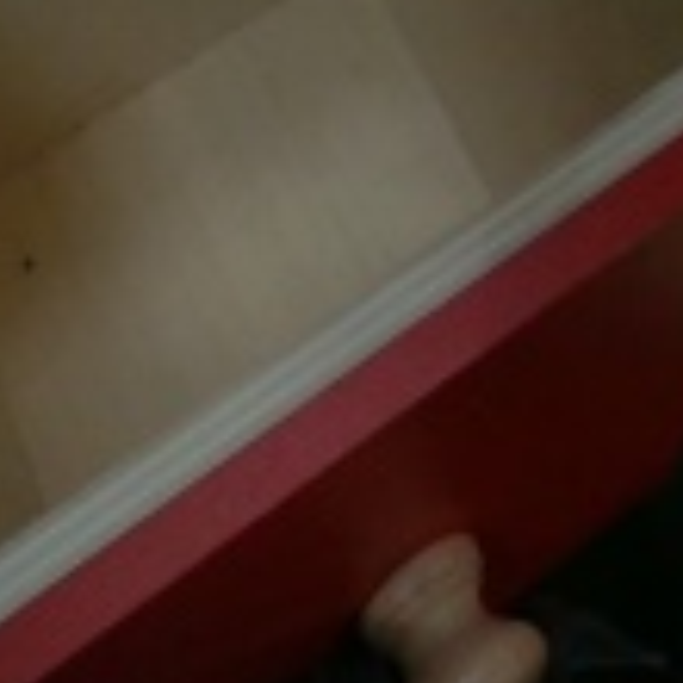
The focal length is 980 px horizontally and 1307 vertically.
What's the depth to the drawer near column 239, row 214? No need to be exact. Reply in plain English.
The image puts the drawer near column 239, row 214 at a depth of 0.21 m.
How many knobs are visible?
One
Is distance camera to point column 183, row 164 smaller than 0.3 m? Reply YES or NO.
YES
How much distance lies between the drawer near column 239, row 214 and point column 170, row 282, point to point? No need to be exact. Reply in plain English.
Going straight from the drawer near column 239, row 214 to point column 170, row 282 covers 0.02 m.
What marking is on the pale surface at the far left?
A small dark spot
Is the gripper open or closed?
It can't be told, because the gripper's fingers aren't clearly visible.
